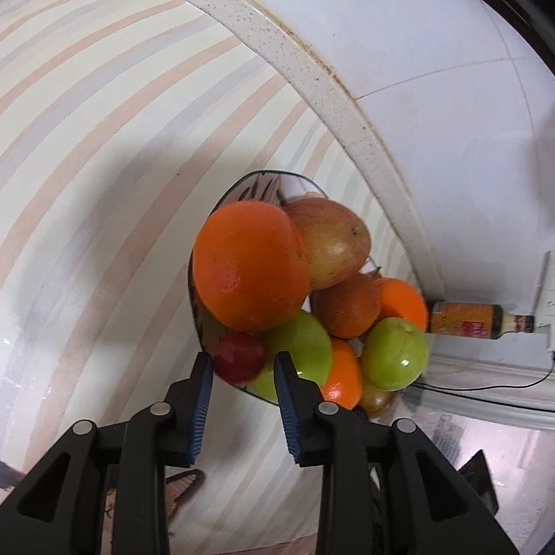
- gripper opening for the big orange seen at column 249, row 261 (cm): 5.2
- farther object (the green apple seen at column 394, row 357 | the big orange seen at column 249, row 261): green apple
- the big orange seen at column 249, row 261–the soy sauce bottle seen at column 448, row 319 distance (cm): 46.2
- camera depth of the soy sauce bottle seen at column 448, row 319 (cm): 36.3
